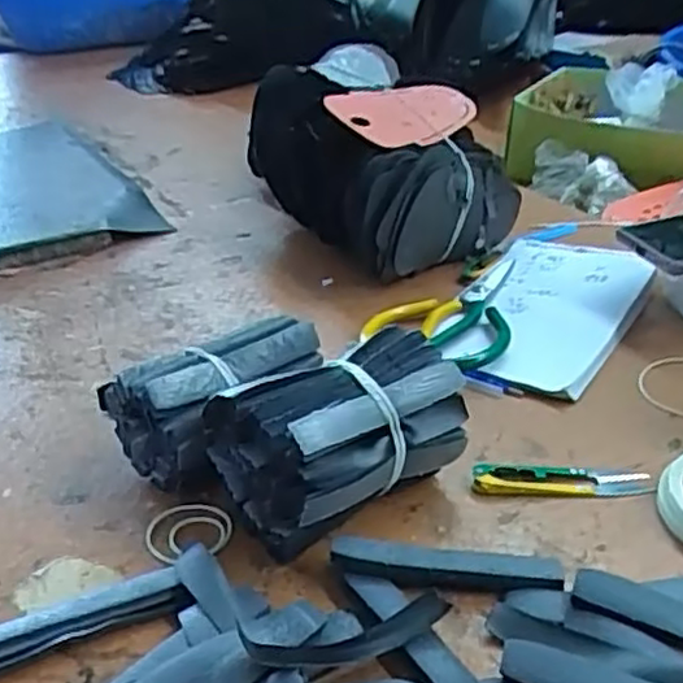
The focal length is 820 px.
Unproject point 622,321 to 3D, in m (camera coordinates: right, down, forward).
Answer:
(0.214, -0.015, 0.626)

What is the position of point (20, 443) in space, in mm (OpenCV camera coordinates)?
(-206, 66, 526)

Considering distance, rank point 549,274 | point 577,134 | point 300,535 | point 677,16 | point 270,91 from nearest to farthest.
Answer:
1. point 300,535
2. point 549,274
3. point 270,91
4. point 577,134
5. point 677,16

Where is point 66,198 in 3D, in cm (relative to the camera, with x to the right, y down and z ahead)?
(-28.1, -14.5, 86.0)

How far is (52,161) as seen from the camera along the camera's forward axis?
95.8cm

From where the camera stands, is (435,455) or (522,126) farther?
(522,126)

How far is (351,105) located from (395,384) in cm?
36.5

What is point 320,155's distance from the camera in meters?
0.75

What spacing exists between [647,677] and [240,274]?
0.50 meters

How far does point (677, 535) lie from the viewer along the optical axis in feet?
1.42

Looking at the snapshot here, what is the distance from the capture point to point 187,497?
47.2cm

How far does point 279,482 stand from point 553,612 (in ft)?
0.49

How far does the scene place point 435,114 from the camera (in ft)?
2.42

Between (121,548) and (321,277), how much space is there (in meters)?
0.35

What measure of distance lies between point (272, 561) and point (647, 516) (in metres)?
0.21

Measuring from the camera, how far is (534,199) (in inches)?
35.57

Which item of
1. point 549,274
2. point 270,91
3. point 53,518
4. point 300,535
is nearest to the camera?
point 300,535

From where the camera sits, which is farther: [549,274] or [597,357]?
[549,274]

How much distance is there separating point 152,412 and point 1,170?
2.014 ft

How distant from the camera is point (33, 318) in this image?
674 millimetres

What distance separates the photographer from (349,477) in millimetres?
408

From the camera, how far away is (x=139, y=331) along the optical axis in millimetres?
655

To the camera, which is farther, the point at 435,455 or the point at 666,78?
the point at 666,78
